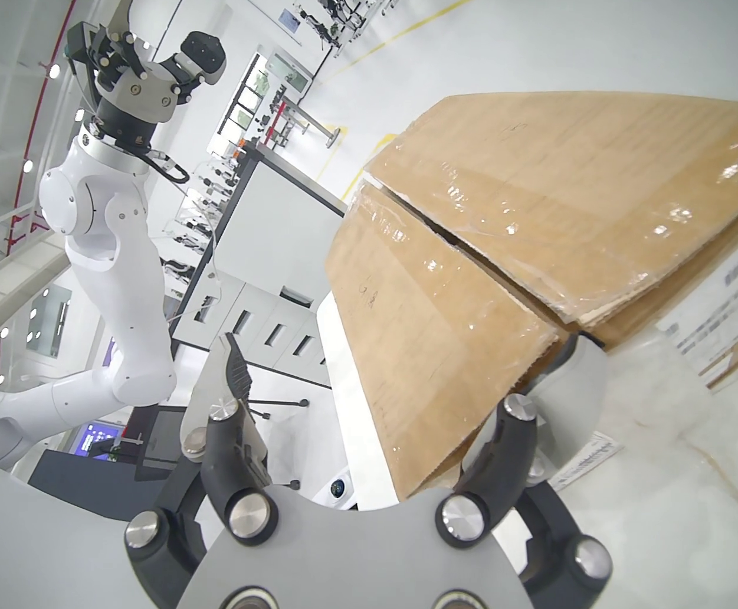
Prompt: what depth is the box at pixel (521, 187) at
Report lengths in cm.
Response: 16.2 cm.

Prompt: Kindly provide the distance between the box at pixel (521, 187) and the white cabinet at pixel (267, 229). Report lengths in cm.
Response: 85.8 cm.

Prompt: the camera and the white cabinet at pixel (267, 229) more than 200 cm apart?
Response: No.

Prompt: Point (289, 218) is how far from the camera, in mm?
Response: 908 mm.

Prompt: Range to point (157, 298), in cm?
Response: 40.7 cm.

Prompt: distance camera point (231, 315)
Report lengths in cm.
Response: 100.4 cm.

